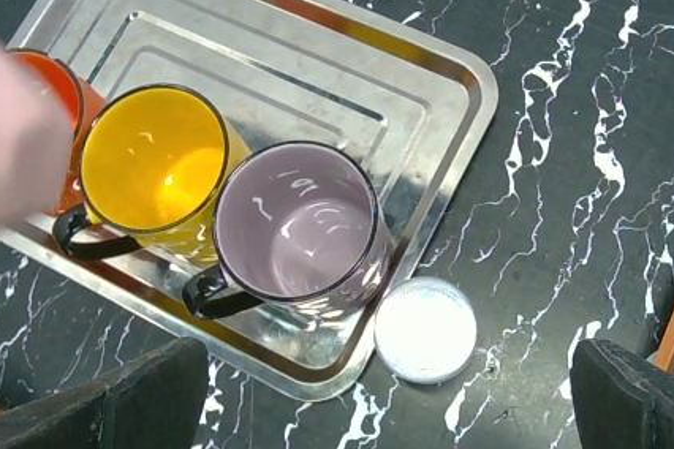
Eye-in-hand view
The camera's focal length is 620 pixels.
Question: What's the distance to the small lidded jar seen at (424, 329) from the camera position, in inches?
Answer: 13.6 inches

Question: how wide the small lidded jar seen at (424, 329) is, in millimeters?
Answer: 56 millimeters

